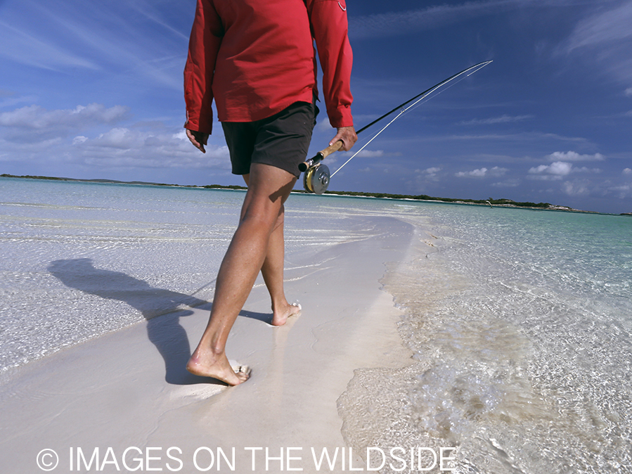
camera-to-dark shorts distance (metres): 1.81
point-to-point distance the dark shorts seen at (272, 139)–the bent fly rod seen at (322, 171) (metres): 0.33
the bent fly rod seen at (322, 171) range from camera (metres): 2.08
